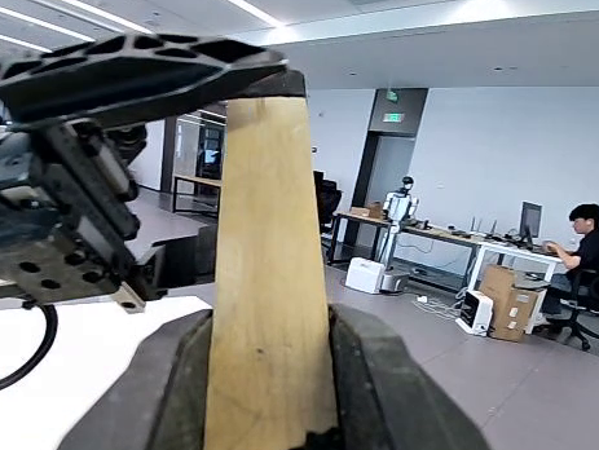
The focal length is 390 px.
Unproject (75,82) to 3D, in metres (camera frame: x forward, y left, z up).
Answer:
(0.135, 0.075, 0.047)

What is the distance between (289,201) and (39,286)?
119 millimetres

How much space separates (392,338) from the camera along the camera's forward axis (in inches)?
2.84

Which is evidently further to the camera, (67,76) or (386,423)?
(67,76)

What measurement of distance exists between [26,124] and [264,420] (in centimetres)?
13.5

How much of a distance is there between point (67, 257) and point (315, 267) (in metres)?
0.10

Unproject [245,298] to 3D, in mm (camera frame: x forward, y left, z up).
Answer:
(88, 12, -17)

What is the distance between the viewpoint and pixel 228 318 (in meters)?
0.09

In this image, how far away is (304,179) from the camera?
0.350 feet

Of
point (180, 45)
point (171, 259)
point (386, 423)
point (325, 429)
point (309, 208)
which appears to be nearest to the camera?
point (386, 423)

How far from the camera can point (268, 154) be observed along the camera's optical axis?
11.0 centimetres

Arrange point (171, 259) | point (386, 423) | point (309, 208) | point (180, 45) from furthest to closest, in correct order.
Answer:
1. point (171, 259)
2. point (180, 45)
3. point (309, 208)
4. point (386, 423)

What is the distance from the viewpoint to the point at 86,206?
14.8 centimetres

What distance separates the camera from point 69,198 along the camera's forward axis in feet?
0.47

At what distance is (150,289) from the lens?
0.588 ft

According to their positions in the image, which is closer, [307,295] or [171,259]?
[307,295]

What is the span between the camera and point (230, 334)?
0.08 m

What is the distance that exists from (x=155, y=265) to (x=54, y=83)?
0.09 m

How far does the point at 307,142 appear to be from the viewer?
112mm

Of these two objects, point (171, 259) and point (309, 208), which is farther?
point (171, 259)

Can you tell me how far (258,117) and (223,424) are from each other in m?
0.08

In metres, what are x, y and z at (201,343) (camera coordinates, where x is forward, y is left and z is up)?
(0.077, 0.020, -0.024)
